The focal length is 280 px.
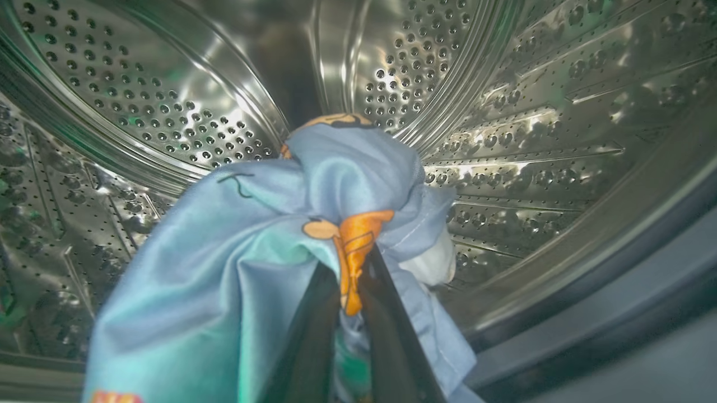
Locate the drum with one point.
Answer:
(504, 140)

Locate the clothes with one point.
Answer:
(235, 268)

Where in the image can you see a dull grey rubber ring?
[644, 313]

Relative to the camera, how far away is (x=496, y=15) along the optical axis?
0.245 metres
